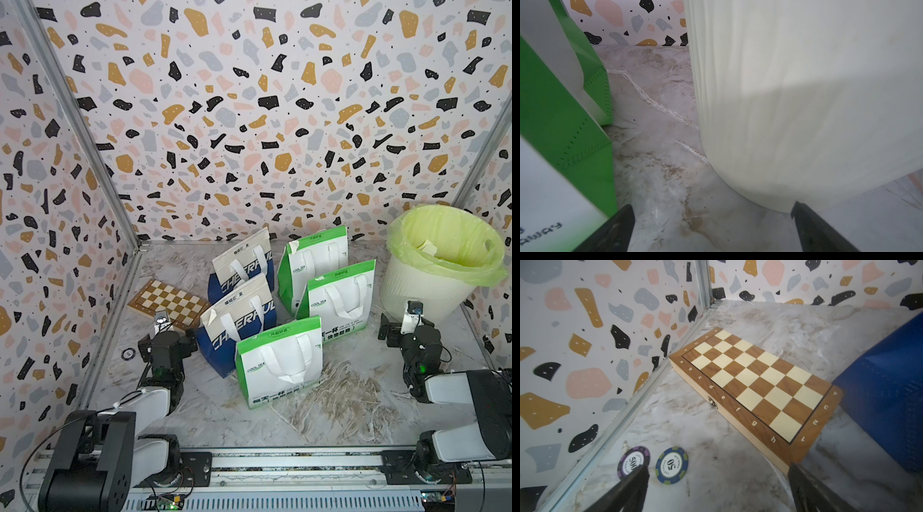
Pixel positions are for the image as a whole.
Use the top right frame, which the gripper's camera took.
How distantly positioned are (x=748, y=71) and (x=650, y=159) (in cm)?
17.2

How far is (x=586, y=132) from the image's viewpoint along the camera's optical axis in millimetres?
160

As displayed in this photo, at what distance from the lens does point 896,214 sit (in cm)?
18.5

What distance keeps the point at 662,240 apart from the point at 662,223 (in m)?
0.014

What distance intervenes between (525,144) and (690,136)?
161mm

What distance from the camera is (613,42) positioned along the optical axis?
405 millimetres

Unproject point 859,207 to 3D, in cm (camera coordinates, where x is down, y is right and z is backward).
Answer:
(8.2, 14.9, -18.6)

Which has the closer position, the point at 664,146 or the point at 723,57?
the point at 723,57

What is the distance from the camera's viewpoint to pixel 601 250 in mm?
69

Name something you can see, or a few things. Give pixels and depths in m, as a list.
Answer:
- cream-white ribbed plastic bin (813, 76): 0.062 m

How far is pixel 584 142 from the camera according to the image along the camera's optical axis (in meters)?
0.156

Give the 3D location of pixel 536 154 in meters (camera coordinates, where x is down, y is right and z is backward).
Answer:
(0.013, -0.094, -0.079)

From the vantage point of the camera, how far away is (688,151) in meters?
0.212

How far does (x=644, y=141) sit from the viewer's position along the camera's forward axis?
0.708 ft

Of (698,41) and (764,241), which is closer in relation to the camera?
(698,41)

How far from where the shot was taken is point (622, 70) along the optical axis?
30.8 centimetres

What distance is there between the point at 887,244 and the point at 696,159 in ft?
0.681

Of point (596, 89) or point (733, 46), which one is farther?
point (596, 89)
